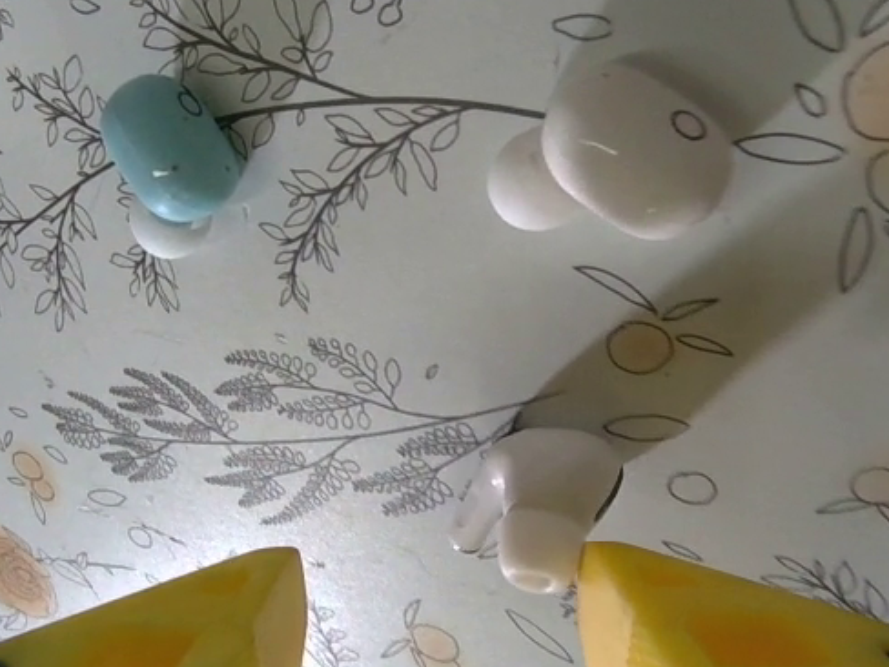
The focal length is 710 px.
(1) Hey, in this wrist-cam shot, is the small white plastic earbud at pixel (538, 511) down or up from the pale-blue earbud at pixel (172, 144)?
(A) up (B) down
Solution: (B)
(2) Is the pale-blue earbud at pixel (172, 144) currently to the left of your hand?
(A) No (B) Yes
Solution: (B)
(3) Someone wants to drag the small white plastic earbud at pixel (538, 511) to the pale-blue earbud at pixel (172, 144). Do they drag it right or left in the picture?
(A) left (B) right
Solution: (A)
